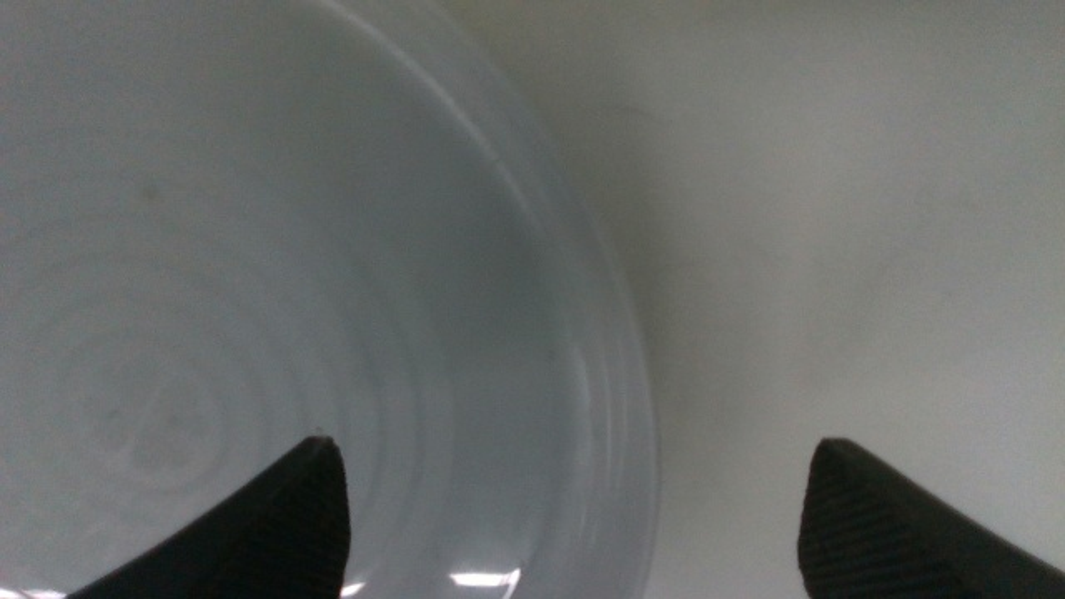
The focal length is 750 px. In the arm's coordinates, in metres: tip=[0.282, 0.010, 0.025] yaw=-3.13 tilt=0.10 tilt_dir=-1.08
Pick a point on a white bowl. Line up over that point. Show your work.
White bowl: at (305, 263)
Where the gripper would land: (568, 445)
Offset right in the image ≈ -0.048 m
Offset up in the image ≈ 0.034 m
Image right, in the arm's axes = (cos(yaw), sin(yaw)) = (cos(-3.13), sin(-3.13)) = (-1.000, -0.012)
Image up, in the arm's axes = (-sin(yaw), cos(yaw)) = (0.012, -1.000)
Move = offset right * image right + offset up * image up = -0.048 * (-1.000, -0.012) + 0.034 * (0.012, -1.000) = (0.048, -0.033) m
New position = tip + move = (0.282, 0.010) + (0.048, -0.033) = (0.330, -0.023) m
Distance to move = sqrt(0.048^2 + (-0.033)^2) = 0.058 m
Lined up before the move (within 0.02 m)? 0.058 >= 0.02, so no
